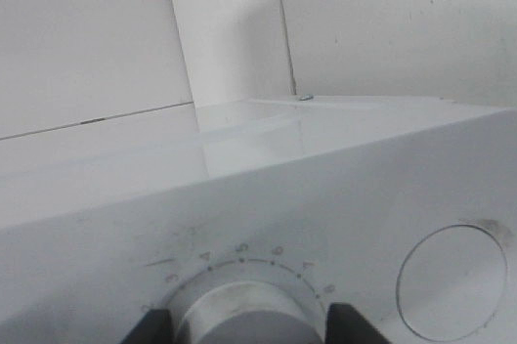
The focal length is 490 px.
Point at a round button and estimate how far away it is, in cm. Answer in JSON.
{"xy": [451, 282], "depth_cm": 13.7}
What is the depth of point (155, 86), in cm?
74.9
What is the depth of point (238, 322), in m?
0.108
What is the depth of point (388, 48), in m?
0.240
